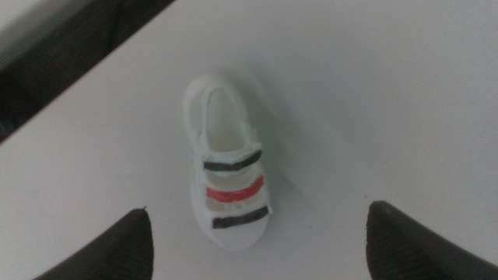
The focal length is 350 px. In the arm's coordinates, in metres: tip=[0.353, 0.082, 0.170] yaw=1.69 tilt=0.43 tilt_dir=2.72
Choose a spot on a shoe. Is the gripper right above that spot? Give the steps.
Shoe: at (227, 175)
Where the gripper would land: (213, 179)
Offset right in the image ≈ 0.010 m
Offset up in the image ≈ 0.003 m
Image right, in the arm's axes = (cos(yaw), sin(yaw)) = (cos(1.69), sin(1.69)) = (-0.119, 0.993)
Image up, in the arm's axes = (-sin(yaw), cos(yaw)) = (-0.993, -0.119)
Move = offset right · image right + offset up · image up = 0.010 · (-0.119, 0.993) + 0.003 · (-0.993, -0.119) = (-0.004, 0.010) m
Target = tip + move = (0.353, 0.082) + (-0.004, 0.010) = (0.349, 0.092) m
Length of the move = √((-0.004)² + 0.010²) = 0.011 m
Lined up (within 0.02 m)? 0.011 < 0.02, so yes
